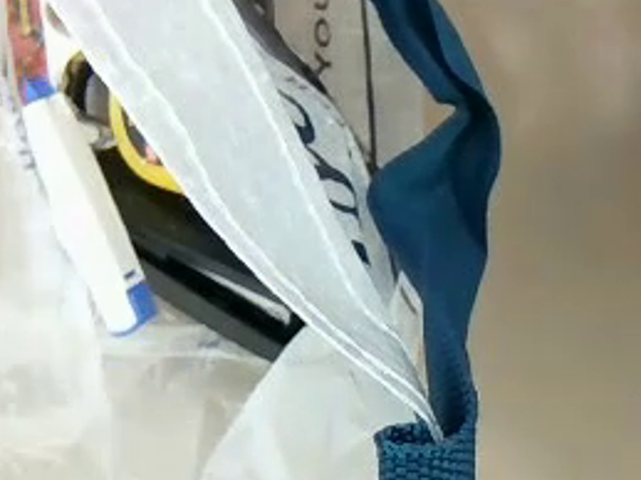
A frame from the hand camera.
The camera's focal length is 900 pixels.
Q1. Using depth, how far is point (511,186) from point (511,95)? Answer in a sentence.
A1. It's about 3.7 centimetres.

Q2. How far is it from point (399,372) over to point (397,473)? Answer in a sentence.
A2. That's roughly 1.3 centimetres.

Q3. Guess how far point (511,186) is from the lens. Tell me briefly.
A3. About 34.8 centimetres.

